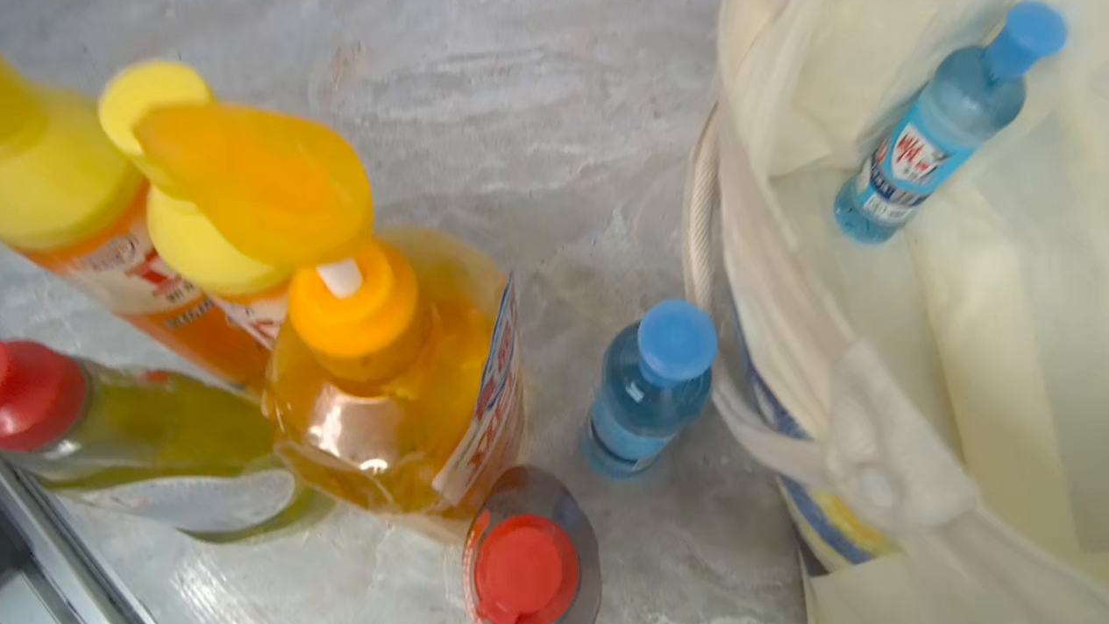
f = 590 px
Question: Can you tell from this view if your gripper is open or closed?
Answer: No, the gripper isn't visible

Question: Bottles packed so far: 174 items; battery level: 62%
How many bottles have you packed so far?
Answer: I have packed 174 bottles so far.

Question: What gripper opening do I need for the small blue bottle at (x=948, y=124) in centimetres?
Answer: Approx. 4.7 cm

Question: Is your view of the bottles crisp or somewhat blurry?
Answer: Somewhat blurry

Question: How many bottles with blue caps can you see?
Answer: Two

